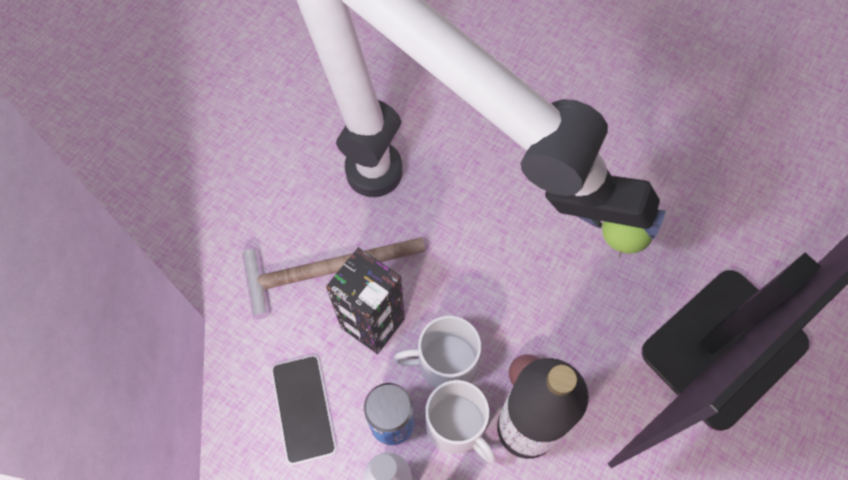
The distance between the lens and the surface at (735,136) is 50.5 inches.
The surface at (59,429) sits 25.6 inches from the camera.
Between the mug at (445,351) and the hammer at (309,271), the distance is 9.7 inches.
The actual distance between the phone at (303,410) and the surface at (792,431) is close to 28.2 inches.
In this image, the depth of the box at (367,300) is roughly 37.9 inches.
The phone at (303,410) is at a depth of 42.7 inches.
